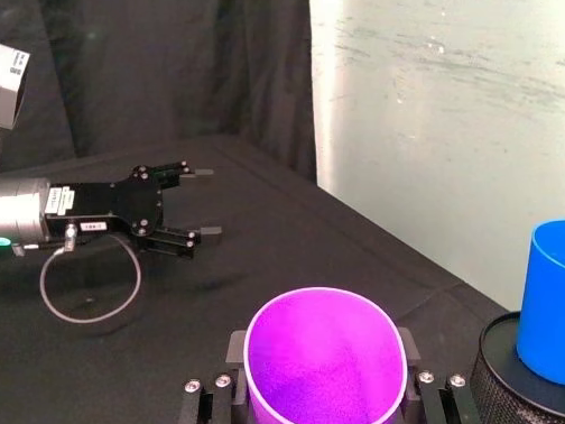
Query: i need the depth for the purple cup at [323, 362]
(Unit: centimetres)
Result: The camera is 17 cm from the purple cup at [323, 362].
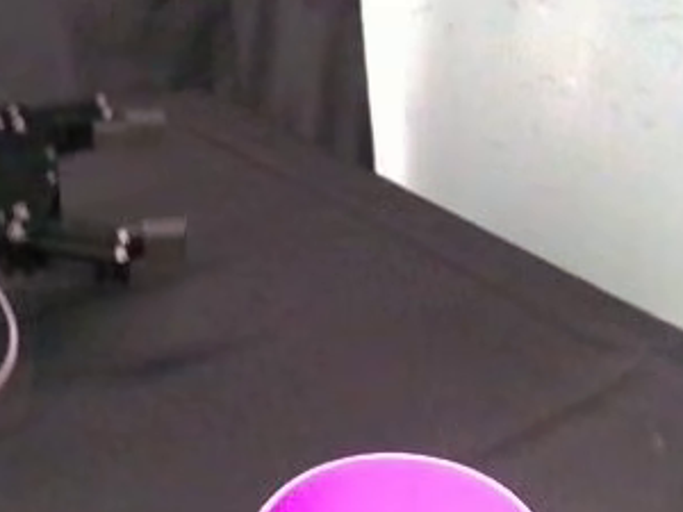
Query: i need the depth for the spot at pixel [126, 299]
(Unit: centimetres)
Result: The camera is 52 cm from the spot at pixel [126, 299].
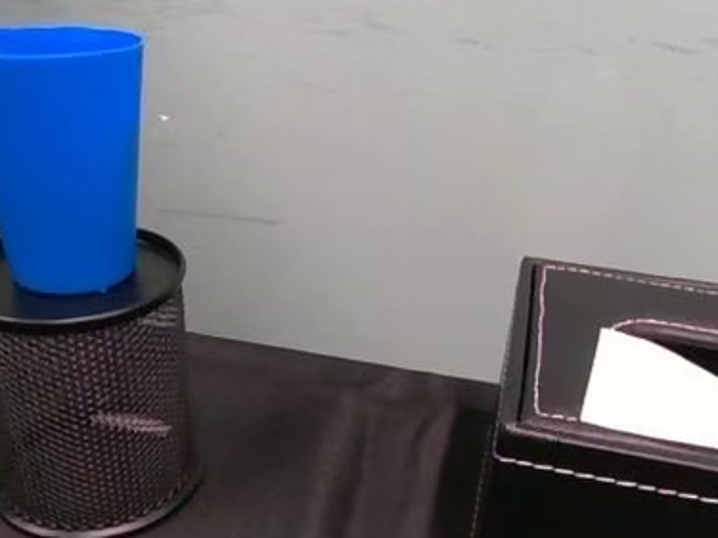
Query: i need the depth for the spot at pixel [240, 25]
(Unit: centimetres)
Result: The camera is 65 cm from the spot at pixel [240, 25].
